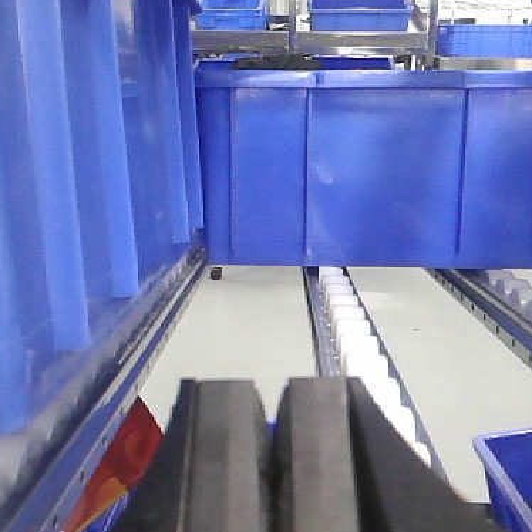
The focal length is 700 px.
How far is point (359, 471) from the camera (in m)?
0.089
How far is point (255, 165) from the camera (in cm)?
61.6
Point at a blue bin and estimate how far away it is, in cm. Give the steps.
Pixel: (399, 168)
Edges: (392, 264), (394, 71)
Span in the image = √((394 − 392)² + (264 − 71)²) = 193 px
Actual span ≈ 17.0 cm
Depth = focal length × actual span / span in the image = 700 × 17.0 / 193 = 61.7 cm
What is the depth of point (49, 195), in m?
0.234
